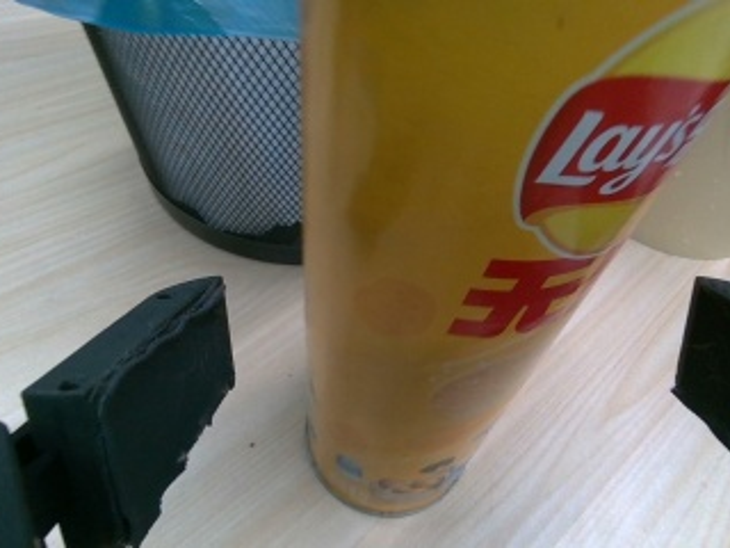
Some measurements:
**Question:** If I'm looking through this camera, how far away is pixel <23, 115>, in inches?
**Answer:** 12.7 inches

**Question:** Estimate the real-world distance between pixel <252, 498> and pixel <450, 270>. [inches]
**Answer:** 5.8 inches

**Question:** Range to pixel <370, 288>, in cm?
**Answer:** 9.7 centimeters

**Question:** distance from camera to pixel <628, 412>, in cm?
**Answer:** 22.0 centimeters

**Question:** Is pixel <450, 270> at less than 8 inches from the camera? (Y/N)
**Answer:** Y

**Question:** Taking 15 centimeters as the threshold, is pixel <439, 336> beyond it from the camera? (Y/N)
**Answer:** N

